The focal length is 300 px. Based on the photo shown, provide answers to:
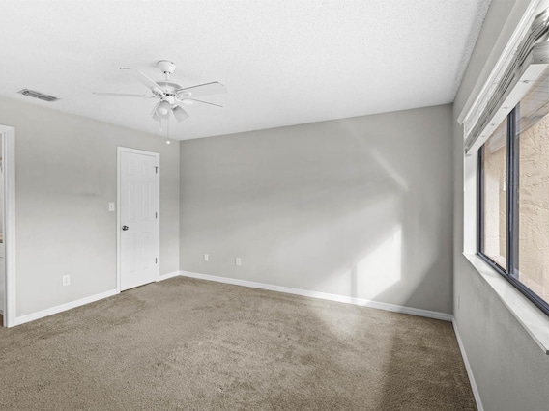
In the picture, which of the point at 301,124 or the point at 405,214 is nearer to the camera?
the point at 405,214

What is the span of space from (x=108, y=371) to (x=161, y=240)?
285cm

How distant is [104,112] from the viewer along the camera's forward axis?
3.67 meters

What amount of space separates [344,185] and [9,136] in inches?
151

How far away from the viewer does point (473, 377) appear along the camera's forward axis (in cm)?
214

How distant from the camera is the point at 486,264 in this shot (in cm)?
216

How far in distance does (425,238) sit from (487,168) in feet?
4.38

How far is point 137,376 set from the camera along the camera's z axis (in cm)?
228

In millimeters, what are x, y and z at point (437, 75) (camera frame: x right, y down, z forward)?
(1414, -1131, 2664)

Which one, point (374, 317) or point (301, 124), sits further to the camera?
point (301, 124)

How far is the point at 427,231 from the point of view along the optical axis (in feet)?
11.5

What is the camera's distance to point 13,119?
10.4ft

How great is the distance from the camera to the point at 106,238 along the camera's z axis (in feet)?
13.6

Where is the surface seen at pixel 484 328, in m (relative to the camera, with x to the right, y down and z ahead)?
(1.26, 0.74, 1.84)

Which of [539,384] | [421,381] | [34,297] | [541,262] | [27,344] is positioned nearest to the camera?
[539,384]

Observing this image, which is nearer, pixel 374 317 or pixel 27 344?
pixel 27 344

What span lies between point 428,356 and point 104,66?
3.61 meters

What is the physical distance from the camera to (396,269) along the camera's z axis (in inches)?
144

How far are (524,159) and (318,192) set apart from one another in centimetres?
267

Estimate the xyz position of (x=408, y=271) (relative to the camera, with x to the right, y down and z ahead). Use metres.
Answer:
(1.58, 0.78, 3.60)

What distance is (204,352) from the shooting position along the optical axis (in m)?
2.66

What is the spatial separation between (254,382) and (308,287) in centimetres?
209

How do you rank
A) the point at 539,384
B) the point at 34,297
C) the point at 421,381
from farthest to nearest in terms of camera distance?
1. the point at 34,297
2. the point at 421,381
3. the point at 539,384
